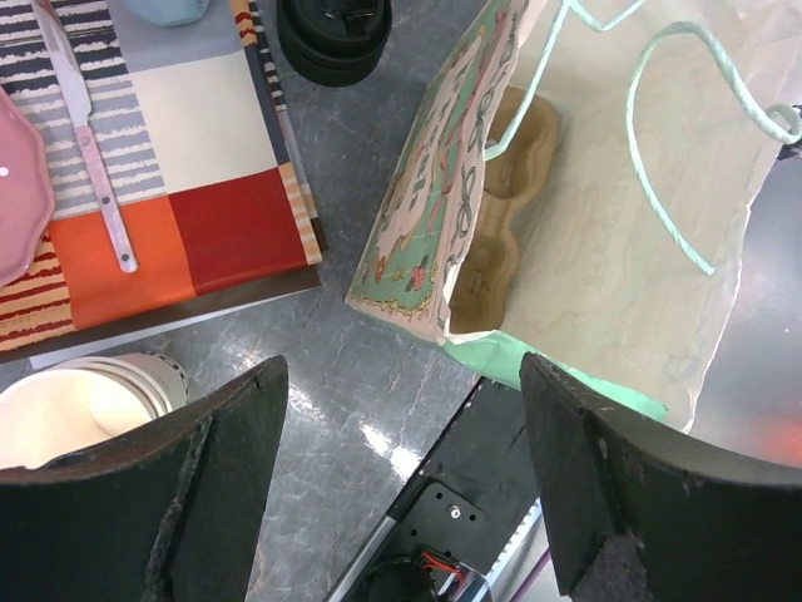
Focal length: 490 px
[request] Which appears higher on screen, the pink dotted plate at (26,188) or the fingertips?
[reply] the pink dotted plate at (26,188)
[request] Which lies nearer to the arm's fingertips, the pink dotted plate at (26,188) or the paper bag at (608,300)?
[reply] paper bag
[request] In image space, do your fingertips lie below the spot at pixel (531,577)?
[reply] no
